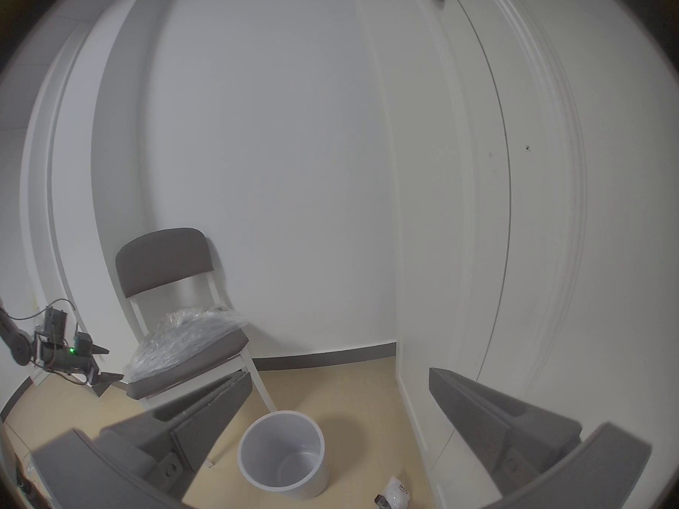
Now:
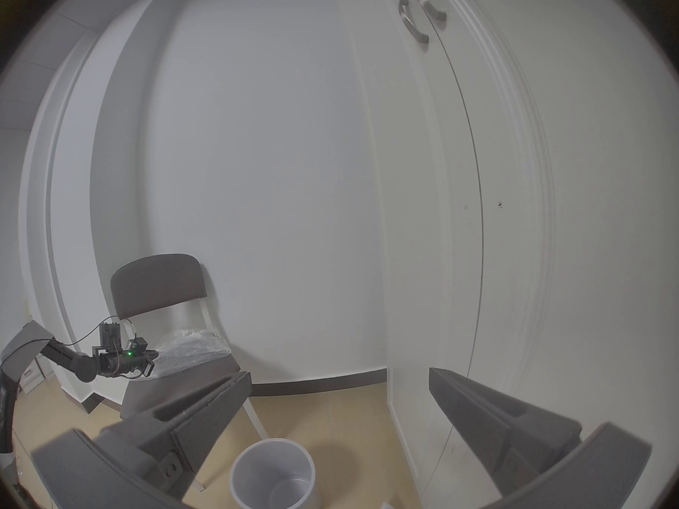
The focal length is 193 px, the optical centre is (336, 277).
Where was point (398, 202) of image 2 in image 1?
[414, 161]
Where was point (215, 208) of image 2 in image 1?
[220, 180]
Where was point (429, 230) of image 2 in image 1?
[449, 185]
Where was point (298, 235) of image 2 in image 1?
[306, 205]
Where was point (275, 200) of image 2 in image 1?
[282, 169]
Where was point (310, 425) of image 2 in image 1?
[319, 398]
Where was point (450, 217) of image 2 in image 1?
[473, 168]
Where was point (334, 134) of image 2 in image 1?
[343, 101]
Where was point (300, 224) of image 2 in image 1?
[308, 193]
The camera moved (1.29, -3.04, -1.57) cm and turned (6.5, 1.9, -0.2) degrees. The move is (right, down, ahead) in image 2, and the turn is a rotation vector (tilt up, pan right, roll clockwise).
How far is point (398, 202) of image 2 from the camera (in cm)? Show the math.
Same point in image 1: (414, 161)
Lens distortion: too large to triangulate
Depth by eye ~ 35.8 cm
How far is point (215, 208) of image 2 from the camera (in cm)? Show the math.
Same point in image 1: (220, 180)
Lens distortion: too large to triangulate
Depth by eye ~ 68.2 cm
